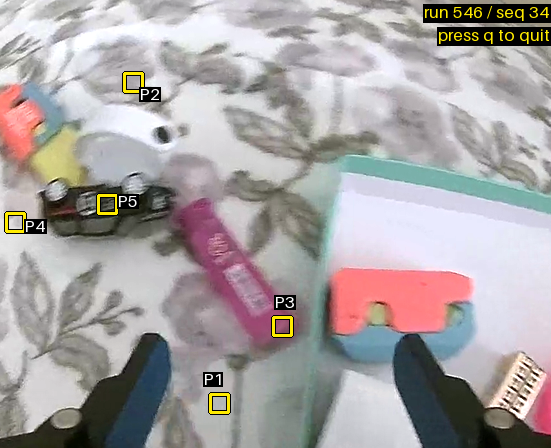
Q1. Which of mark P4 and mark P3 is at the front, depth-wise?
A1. Mark P3

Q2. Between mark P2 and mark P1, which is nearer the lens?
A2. Mark P1

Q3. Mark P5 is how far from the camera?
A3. Roughly 17.7 centimetres

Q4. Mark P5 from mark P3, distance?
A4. Roughly 10.0 centimetres

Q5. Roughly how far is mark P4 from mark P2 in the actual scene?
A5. Roughly 12.3 centimetres

